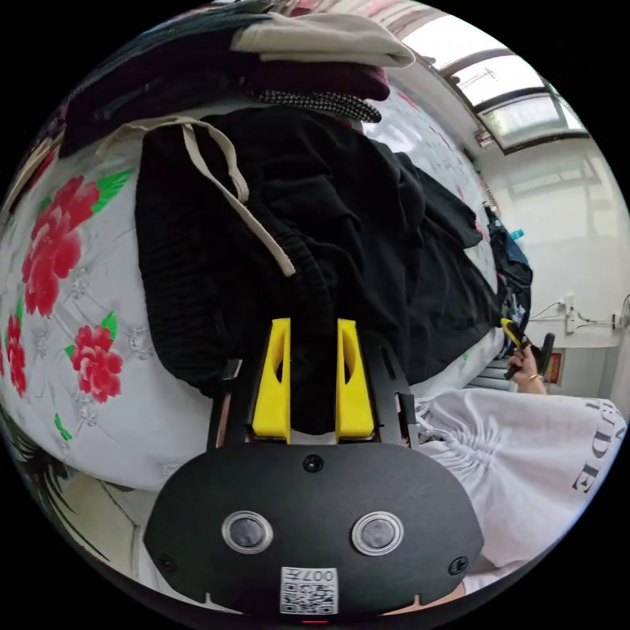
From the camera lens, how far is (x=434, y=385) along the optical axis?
0.996 feet

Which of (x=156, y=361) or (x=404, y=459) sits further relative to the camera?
(x=156, y=361)

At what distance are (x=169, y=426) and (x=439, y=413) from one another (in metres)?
0.374

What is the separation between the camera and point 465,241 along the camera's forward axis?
401 millimetres

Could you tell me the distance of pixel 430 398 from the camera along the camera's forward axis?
0.285 metres

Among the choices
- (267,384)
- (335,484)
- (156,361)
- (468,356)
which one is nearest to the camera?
(335,484)

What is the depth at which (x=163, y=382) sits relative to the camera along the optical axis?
0.133m

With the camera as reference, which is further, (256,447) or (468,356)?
(468,356)

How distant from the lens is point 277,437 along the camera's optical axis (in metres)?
0.061

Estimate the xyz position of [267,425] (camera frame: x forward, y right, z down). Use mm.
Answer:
(62, -19, 40)

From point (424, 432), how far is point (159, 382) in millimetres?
352

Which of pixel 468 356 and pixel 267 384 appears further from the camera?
pixel 468 356

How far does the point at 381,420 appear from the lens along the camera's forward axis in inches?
2.46

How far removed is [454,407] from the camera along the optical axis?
23.3 cm

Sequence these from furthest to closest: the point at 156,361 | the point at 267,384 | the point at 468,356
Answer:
the point at 468,356 → the point at 156,361 → the point at 267,384

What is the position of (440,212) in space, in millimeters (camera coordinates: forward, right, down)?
(344, 302, -259)

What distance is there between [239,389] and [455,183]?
998 millimetres

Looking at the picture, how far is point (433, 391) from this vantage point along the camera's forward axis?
0.987 ft

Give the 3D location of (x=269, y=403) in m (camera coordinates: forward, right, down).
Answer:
(0.070, -0.019, 0.034)

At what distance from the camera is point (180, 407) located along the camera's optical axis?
13.7 centimetres

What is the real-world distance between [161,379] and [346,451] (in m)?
0.178

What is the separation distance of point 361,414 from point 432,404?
0.972 feet
